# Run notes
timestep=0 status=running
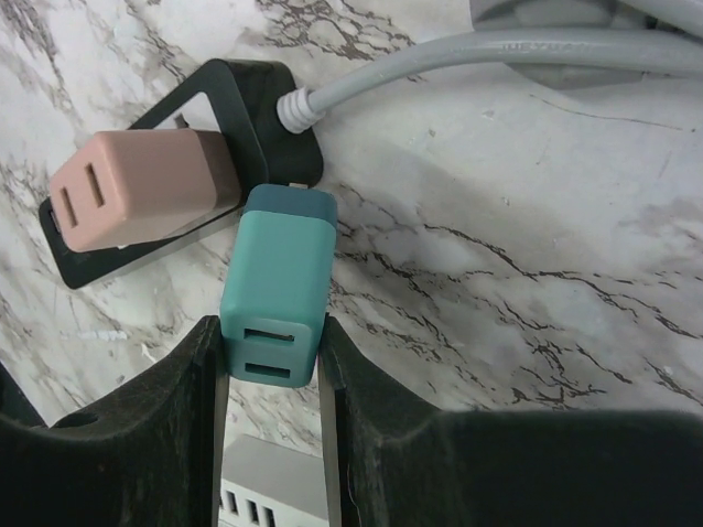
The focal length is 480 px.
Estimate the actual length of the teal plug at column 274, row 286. Approximately 0.05 m
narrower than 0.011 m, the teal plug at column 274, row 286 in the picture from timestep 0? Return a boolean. False
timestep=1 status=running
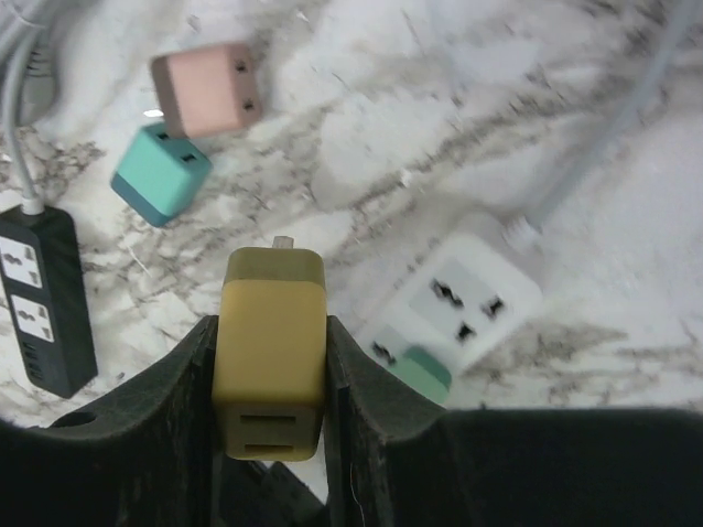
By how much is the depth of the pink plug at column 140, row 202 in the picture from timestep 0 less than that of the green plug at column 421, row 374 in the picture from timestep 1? 0.13 m
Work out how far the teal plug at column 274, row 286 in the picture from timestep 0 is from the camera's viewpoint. Approximately 0.12 m
